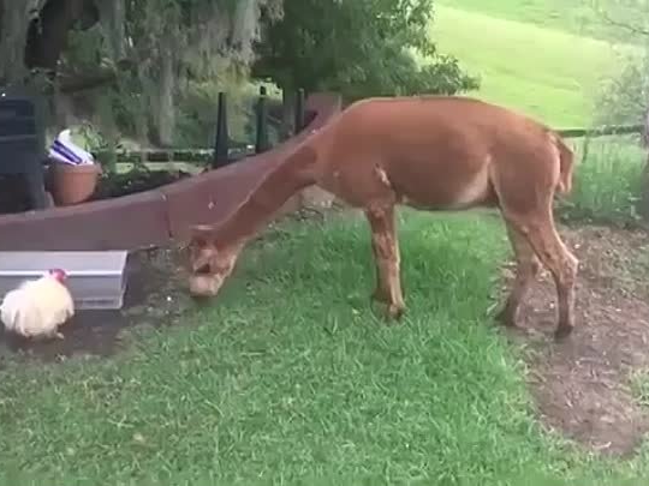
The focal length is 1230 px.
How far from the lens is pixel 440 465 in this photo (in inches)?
144

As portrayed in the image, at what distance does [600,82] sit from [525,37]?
1446 millimetres

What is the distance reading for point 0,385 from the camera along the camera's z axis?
4.04 meters

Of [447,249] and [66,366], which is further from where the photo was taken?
[447,249]

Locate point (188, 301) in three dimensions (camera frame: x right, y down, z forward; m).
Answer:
(-0.53, 0.23, 4.75)

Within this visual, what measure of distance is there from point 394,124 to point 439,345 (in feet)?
2.68

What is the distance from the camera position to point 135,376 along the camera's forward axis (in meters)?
4.11

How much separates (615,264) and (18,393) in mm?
2725

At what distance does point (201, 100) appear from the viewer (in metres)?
6.37

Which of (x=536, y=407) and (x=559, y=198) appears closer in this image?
(x=536, y=407)

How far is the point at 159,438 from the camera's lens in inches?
148

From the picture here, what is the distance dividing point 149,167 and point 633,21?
10.6 feet

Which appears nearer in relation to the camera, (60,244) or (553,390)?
(553,390)

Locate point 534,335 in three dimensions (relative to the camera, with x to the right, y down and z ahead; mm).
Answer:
(791, 349, 4622)

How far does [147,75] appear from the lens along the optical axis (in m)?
5.78

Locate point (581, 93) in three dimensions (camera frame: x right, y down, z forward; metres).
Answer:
(1.68, -0.99, 8.04)

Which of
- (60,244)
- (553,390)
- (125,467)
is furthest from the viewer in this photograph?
(60,244)

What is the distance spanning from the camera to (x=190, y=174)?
6101mm

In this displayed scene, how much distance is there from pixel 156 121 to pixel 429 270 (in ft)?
5.61

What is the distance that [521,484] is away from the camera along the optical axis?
3602mm

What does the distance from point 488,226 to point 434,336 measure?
1.37 metres

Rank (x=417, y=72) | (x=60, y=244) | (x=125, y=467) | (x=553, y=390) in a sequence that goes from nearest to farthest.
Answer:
(x=125, y=467), (x=553, y=390), (x=60, y=244), (x=417, y=72)

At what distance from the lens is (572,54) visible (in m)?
8.58
